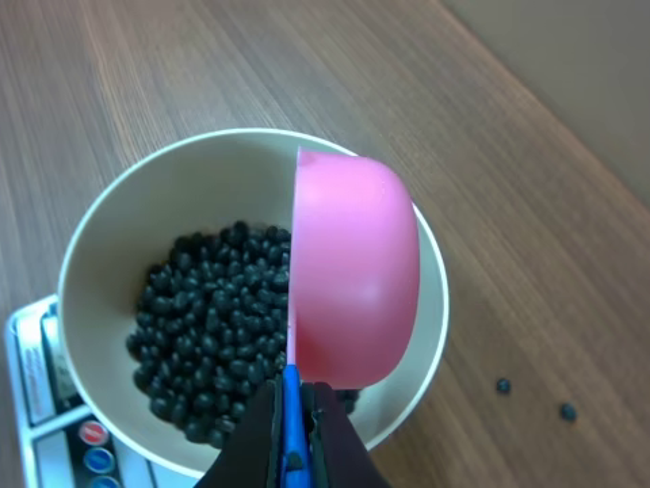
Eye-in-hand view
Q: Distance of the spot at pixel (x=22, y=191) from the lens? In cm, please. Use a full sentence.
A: Relative to the camera, the spot at pixel (x=22, y=191) sits at a depth of 31.4 centimetres.
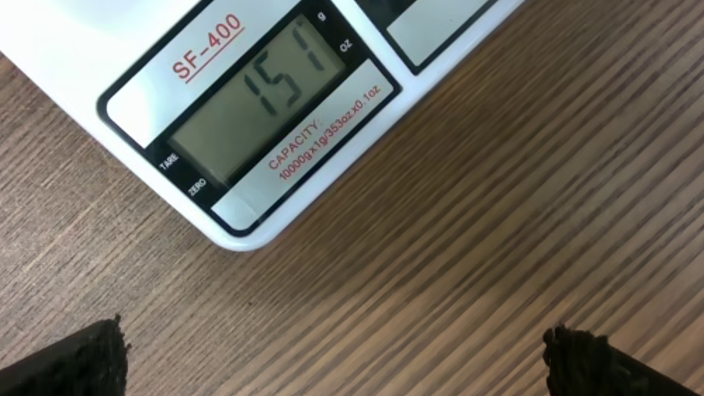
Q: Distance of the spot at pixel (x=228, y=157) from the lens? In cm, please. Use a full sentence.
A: Relative to the camera, the spot at pixel (x=228, y=157) sits at a depth of 13.1 centimetres.
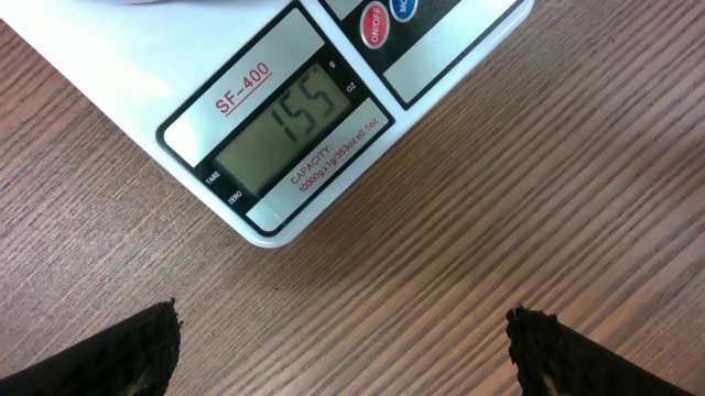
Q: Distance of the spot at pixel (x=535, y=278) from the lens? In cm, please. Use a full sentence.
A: Relative to the camera, the spot at pixel (x=535, y=278) sits at a depth of 17.9 centimetres.
